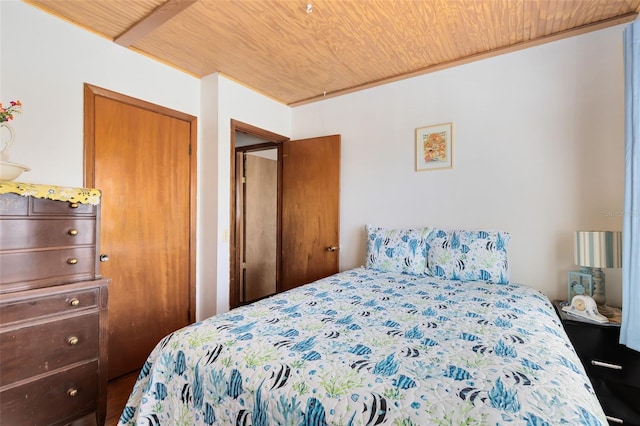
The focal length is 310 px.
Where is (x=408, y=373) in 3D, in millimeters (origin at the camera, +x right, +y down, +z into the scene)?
(281, 509, 970)

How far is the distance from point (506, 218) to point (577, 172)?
1.77 feet

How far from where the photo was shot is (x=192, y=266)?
2.79 m

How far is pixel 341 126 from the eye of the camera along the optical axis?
3.28m

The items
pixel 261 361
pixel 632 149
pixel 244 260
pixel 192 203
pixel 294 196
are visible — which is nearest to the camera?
pixel 261 361

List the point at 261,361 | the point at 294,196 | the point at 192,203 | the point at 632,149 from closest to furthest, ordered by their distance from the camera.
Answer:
the point at 261,361
the point at 632,149
the point at 192,203
the point at 294,196

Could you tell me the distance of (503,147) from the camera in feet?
7.94

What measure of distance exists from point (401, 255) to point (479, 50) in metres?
1.75

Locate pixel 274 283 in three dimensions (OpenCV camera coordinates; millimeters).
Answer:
(-686, 1063, 4613)

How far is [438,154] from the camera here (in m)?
2.68

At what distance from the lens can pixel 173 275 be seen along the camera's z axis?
2650mm

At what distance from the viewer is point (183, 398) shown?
1.19 metres

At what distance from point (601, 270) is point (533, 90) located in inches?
53.6

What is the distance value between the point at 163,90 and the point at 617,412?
11.6 feet

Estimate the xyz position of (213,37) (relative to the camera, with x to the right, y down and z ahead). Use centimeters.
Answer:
(-77, -127, 221)

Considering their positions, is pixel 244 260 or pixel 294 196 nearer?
pixel 294 196

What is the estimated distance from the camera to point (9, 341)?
1396 mm

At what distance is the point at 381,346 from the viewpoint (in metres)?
1.17

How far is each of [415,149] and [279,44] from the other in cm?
146

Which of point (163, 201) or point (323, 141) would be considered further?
point (323, 141)

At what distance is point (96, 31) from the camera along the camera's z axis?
2152 mm

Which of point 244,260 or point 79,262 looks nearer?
point 79,262

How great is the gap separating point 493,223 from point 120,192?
2902mm
